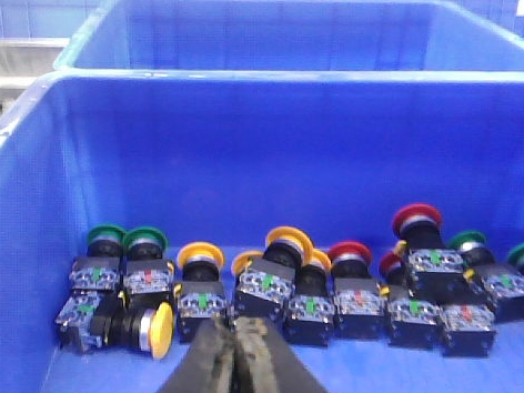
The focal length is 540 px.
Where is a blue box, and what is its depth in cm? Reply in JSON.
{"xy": [218, 157], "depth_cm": 44.7}
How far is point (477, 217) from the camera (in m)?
0.487
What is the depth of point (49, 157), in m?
0.386
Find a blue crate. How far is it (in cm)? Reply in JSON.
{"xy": [134, 33], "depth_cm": 70.2}
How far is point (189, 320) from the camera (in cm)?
38.8
